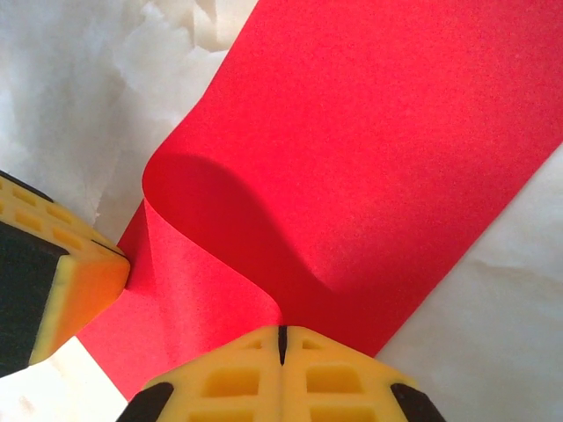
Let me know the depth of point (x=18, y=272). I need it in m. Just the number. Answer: 0.088
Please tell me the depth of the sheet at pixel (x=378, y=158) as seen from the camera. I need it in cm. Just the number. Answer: 9.8
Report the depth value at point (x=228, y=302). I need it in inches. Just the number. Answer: 4.4
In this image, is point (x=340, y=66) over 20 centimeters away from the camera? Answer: nope
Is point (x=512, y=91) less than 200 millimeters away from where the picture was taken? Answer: yep
